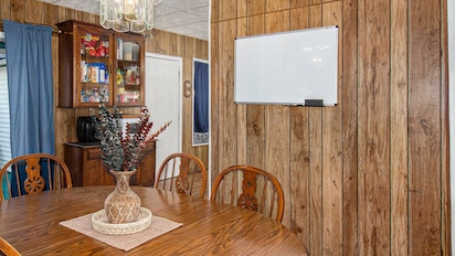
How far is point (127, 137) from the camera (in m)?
1.53
